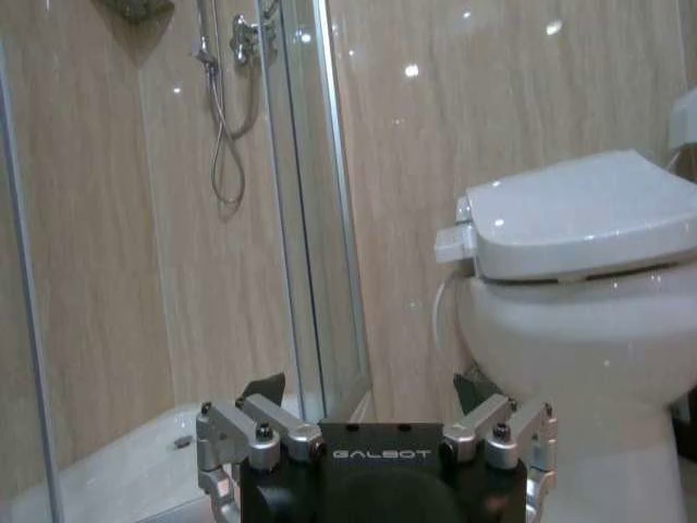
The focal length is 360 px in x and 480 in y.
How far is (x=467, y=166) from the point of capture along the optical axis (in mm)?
1262

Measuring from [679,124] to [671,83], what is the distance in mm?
155

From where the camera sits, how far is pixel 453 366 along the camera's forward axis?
128.2 cm

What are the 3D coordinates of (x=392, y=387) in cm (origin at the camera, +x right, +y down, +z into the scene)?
(15.0, 34.7, 134.5)

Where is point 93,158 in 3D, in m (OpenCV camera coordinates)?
(-0.974, -0.297, 1.330)

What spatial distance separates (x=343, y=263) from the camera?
4.360 feet

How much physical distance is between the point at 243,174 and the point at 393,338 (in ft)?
2.572

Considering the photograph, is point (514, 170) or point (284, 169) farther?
point (514, 170)

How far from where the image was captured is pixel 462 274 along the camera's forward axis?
3.303 feet

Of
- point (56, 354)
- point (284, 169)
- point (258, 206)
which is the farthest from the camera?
point (258, 206)

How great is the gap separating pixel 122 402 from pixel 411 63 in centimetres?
143.0

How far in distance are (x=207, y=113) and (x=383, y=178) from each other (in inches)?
30.95

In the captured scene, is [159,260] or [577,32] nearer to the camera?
[577,32]

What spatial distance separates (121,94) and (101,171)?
0.958 ft

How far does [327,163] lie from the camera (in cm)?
135.7

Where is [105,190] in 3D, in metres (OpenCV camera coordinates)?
(-0.950, -0.213, 1.360)

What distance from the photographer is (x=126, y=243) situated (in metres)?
1.430

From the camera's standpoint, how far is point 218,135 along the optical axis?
1.492 metres

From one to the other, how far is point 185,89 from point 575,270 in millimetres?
1553

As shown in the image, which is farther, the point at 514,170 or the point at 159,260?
the point at 159,260

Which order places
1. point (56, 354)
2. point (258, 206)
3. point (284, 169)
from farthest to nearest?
point (258, 206), point (56, 354), point (284, 169)

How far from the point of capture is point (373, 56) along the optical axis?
134.1cm

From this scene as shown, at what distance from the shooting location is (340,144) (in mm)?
1341
